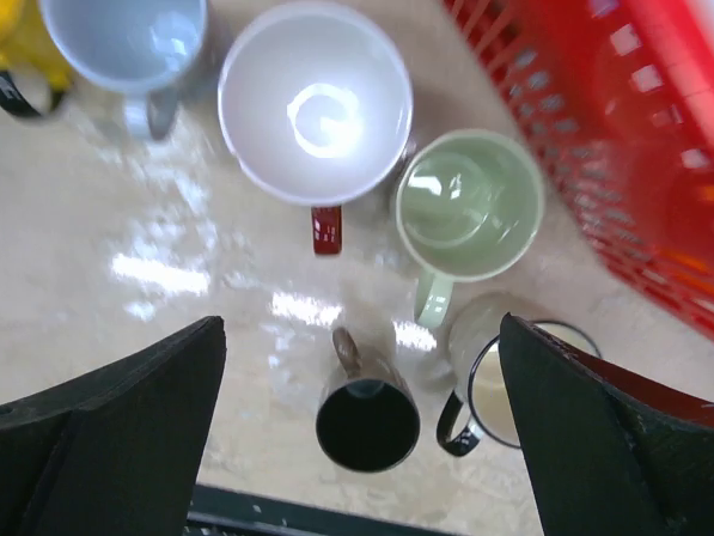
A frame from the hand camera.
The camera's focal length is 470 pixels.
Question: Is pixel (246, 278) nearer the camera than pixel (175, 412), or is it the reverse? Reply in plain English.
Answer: The nearer one is pixel (175, 412).

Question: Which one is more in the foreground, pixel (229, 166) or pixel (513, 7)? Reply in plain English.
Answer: It looks like pixel (513, 7) is nearer.

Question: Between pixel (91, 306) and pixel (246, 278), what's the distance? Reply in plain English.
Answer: 5.0 in

